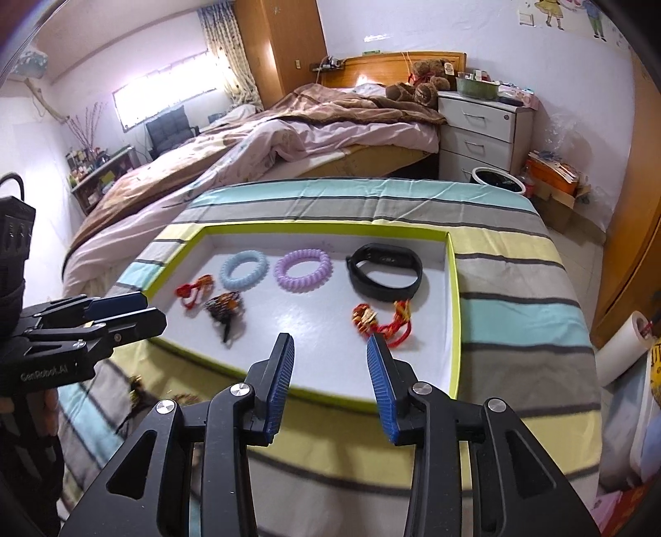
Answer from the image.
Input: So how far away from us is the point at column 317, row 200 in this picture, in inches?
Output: 13.3
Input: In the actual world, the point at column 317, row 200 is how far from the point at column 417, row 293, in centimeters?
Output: 20.1
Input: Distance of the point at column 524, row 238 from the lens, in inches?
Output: 8.7
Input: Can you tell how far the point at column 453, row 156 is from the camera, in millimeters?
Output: 1027
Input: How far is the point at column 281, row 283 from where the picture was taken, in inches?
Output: 9.0
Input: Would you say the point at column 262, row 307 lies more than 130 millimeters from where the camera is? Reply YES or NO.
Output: YES
